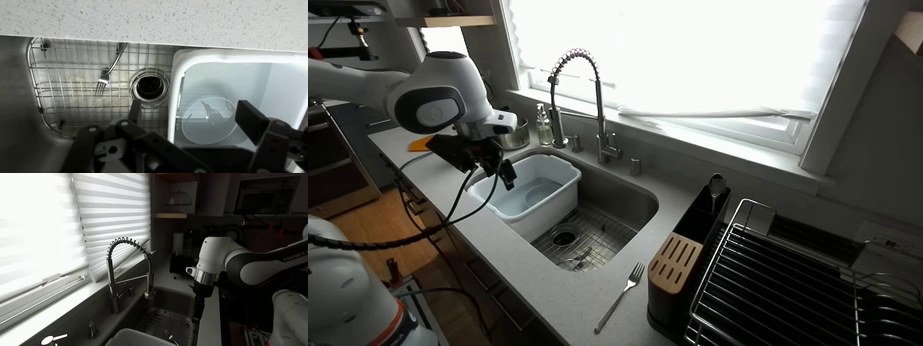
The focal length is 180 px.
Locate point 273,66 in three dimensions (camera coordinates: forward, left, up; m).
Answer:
(0.496, -0.331, 0.058)

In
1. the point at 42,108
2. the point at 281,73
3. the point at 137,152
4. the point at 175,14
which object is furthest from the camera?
the point at 42,108

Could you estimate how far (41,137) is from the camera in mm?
530

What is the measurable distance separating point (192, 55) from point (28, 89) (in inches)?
17.35

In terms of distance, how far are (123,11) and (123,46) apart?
0.235 m

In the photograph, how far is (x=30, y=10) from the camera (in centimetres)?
22.9

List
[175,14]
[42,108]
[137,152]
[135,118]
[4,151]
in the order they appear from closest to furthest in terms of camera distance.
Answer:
[137,152], [135,118], [175,14], [4,151], [42,108]

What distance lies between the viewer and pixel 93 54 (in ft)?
1.591

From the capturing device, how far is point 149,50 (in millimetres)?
503

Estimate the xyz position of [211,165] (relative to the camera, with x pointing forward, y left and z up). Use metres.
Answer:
(0.083, -0.027, -0.037)

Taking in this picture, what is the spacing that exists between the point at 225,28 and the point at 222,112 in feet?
1.246

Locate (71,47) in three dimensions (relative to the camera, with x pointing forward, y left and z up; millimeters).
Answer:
(471, 222, 106)

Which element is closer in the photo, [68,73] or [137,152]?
[137,152]

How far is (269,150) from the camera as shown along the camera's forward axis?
8.5 cm

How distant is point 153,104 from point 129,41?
1.144ft

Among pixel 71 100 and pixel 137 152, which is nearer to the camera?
pixel 137 152

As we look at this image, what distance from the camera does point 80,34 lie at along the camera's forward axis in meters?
0.250

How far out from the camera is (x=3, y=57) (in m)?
0.387

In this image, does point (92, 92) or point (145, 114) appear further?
point (145, 114)

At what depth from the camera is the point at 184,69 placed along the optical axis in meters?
0.343

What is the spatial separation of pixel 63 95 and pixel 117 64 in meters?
0.192

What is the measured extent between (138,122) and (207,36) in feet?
0.656

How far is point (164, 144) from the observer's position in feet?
0.292
